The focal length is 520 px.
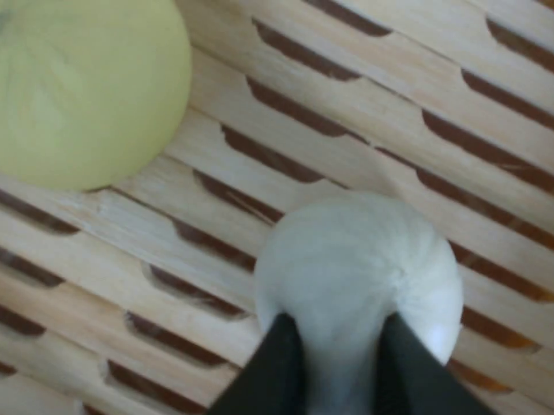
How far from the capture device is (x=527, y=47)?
13.5 centimetres

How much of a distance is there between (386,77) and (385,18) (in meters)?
0.015

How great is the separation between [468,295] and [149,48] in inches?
3.92

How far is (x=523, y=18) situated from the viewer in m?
0.134

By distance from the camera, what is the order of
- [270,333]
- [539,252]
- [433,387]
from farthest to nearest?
[539,252]
[270,333]
[433,387]

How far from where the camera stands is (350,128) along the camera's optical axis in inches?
5.53

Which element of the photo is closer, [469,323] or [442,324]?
[442,324]

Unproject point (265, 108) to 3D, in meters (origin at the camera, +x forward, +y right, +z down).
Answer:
(0.142, -0.003, -0.027)

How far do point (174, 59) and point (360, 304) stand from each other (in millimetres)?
66

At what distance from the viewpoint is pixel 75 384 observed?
0.480ft

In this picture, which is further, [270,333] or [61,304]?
[61,304]

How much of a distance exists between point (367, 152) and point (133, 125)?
6.0 centimetres

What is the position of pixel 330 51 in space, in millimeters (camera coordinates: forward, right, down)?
(140, 14, -42)

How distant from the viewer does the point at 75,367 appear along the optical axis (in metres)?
0.146

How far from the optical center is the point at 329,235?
4.29 inches

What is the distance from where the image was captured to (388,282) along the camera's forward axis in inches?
4.00

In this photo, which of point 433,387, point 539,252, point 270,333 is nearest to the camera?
point 433,387

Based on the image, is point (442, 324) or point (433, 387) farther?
point (442, 324)

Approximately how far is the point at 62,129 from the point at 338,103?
68mm

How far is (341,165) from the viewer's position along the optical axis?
5.54 inches

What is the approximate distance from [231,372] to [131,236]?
46 mm

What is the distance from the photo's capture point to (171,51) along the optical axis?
0.116 meters

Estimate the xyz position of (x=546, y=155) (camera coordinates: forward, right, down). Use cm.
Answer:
(13.5, 7.1, -1.4)
